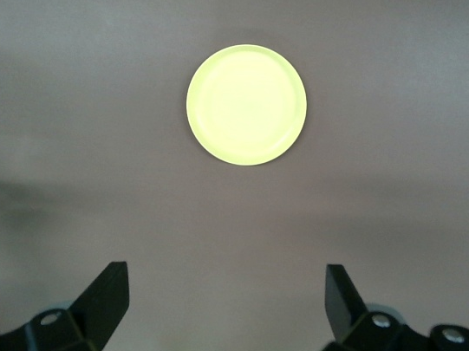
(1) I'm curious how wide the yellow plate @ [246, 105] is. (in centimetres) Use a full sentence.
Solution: The real width of the yellow plate @ [246, 105] is roughly 18.7 centimetres.
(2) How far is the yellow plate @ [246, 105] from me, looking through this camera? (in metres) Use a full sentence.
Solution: The yellow plate @ [246, 105] lies at roughly 0.528 metres from the camera.
